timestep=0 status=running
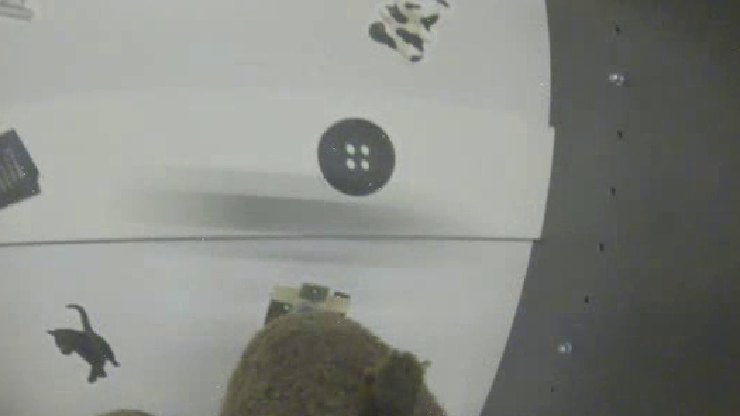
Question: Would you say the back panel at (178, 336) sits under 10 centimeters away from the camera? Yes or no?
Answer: No

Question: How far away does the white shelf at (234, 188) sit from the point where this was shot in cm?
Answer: 20.3 centimeters

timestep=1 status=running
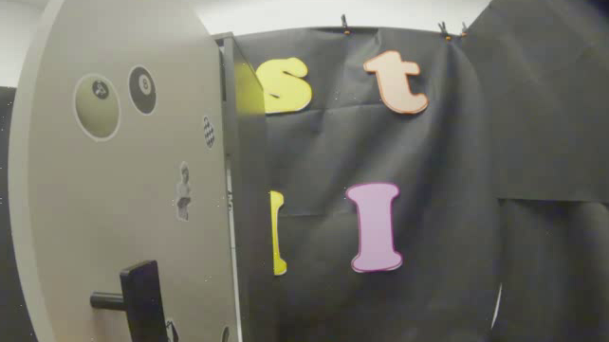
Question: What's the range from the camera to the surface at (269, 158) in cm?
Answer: 102.6 centimeters

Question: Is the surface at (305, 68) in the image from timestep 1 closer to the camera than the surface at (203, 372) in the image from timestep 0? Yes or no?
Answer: No

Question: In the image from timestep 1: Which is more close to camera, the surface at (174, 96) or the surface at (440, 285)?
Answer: The surface at (174, 96)

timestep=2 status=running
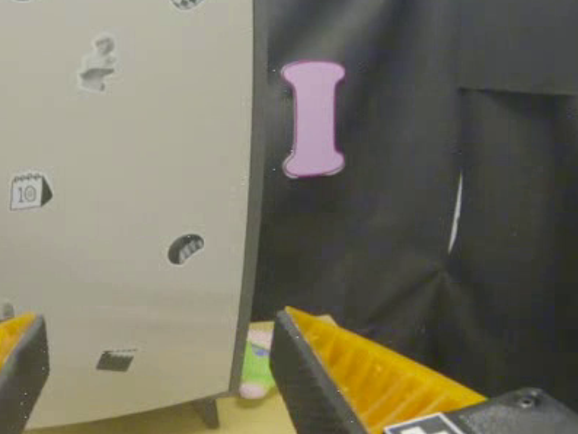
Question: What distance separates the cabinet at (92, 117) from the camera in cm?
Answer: 42.6 centimeters

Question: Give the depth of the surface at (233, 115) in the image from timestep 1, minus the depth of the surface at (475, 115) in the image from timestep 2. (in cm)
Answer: -77.9 centimeters

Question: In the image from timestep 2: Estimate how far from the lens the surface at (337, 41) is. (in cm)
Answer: 110.1 centimeters

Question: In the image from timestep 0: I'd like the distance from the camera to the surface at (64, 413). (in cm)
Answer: 19.7 centimeters

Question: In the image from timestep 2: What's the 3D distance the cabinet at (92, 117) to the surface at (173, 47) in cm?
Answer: 12.1 centimeters

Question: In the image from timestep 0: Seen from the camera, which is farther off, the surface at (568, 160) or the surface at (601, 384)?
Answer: The surface at (568, 160)

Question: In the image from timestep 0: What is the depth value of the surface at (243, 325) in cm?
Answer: 21.7 centimeters

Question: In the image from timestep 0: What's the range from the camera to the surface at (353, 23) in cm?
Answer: 21.0 centimeters

